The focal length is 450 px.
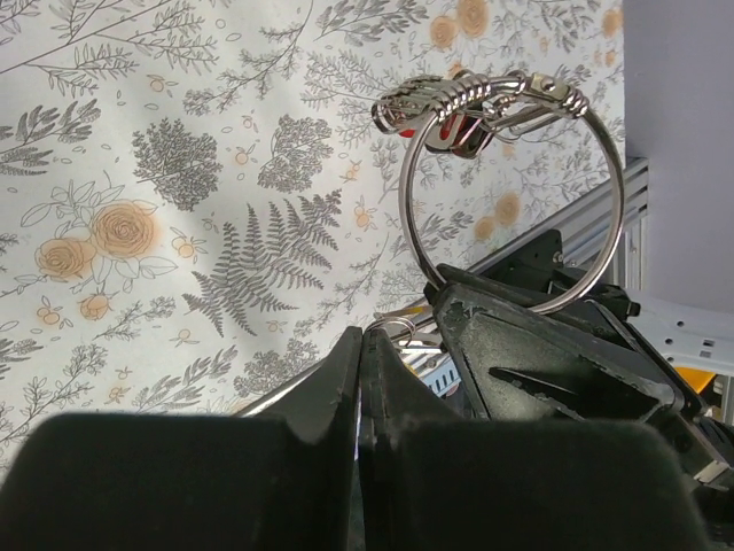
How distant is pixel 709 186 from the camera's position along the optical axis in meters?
0.601

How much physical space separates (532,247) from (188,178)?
396 millimetres

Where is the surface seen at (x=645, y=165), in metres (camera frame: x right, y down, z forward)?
(0.404, -0.170, 0.648)

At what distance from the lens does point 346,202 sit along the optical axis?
15.60 inches

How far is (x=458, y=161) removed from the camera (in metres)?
0.453

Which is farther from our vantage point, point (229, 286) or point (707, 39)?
point (707, 39)

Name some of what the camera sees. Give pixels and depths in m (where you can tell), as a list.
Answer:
- red tag (453, 132): 0.164 m
- keyring (445, 95)

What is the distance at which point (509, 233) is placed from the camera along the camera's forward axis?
52.5 cm

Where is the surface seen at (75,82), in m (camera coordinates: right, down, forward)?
(-0.182, -0.123, 0.272)

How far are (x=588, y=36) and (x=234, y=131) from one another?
0.435 metres

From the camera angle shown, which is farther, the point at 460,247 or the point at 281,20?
the point at 460,247

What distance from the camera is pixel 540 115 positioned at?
0.526 ft

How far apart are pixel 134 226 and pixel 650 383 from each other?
1.030 ft

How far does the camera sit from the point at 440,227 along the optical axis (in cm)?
46.4

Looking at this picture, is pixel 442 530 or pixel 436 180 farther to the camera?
pixel 436 180

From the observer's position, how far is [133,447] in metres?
0.032

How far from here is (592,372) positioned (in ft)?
0.492

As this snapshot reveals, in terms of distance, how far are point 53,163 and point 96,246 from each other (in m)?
0.057
